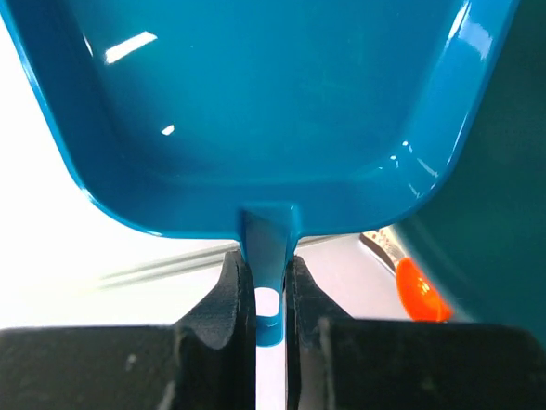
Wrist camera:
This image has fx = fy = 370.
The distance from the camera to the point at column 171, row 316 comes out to 0.682 metres.
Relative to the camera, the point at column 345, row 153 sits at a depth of 0.126 metres.
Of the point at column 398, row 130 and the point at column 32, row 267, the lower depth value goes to the point at column 398, row 130.
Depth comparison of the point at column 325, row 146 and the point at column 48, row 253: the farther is the point at column 48, row 253.
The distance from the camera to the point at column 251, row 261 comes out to 0.129 metres.
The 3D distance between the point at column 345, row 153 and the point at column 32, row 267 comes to 0.769 metres.
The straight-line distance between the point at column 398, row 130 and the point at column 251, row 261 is 0.068 metres.
